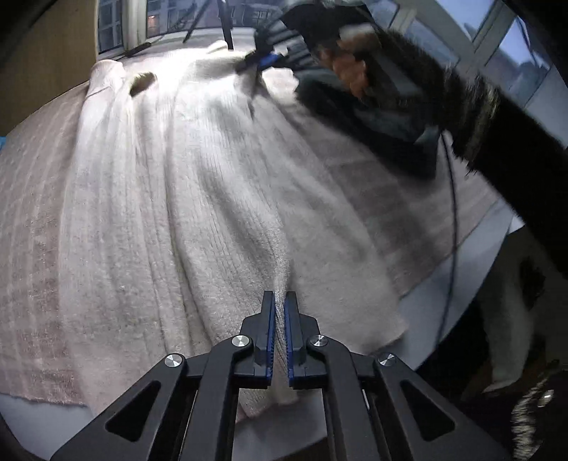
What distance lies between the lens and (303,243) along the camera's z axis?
0.16 m

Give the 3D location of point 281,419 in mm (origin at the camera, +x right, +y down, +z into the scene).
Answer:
(0, 120, 110)

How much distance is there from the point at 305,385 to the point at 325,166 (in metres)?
0.18

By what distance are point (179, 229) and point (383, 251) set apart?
0.16 m

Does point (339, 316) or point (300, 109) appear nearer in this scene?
point (339, 316)

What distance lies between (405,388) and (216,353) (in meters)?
0.07

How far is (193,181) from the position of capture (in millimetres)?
151

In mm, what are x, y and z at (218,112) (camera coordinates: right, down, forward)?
(-63, -127, 187)

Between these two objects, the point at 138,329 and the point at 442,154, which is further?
the point at 442,154

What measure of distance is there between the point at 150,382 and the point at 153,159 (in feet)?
0.56

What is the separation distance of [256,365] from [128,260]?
0.380 ft

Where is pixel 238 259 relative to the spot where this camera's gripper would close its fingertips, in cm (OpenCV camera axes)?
(-2.7, -2.2, 0.6)

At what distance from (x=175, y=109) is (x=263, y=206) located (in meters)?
0.15

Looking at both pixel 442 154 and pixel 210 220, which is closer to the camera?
pixel 210 220

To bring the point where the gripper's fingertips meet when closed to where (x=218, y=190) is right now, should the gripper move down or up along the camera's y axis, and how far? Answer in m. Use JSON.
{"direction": "up", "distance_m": 0.070}

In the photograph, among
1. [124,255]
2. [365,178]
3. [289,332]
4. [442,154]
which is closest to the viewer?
[289,332]

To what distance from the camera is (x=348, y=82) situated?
169 mm

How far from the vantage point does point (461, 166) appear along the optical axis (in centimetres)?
30.2

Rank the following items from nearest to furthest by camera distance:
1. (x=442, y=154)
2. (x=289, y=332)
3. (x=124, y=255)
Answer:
(x=289, y=332) → (x=124, y=255) → (x=442, y=154)

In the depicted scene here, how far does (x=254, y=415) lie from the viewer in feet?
0.35

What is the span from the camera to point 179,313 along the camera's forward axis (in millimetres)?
123

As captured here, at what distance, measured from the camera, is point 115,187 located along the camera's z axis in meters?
0.14

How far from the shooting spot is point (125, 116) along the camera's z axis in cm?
16.6

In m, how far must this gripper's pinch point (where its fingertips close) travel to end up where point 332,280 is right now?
0.04

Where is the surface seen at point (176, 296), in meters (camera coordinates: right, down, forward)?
(-0.068, 0.037, 0.126)

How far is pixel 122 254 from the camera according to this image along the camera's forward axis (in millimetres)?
125

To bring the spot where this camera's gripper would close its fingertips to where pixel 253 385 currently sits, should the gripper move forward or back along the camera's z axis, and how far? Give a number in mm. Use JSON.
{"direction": "back", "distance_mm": 62}
